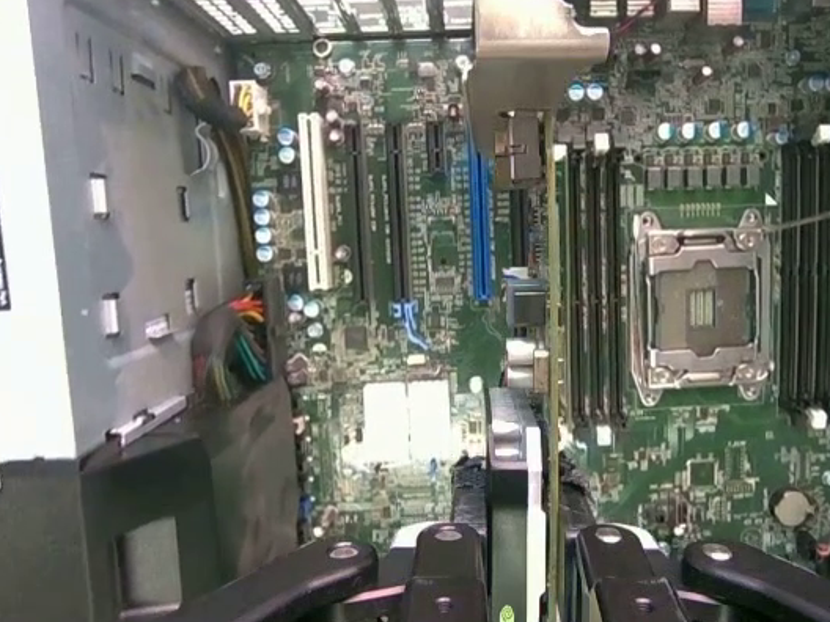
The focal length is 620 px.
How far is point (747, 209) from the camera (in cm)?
32.5
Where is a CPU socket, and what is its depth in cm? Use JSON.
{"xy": [700, 283], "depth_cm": 32.5}
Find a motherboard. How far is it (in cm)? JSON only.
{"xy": [706, 150], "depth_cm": 32.0}
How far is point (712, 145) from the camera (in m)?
0.32
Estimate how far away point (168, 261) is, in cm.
24.1
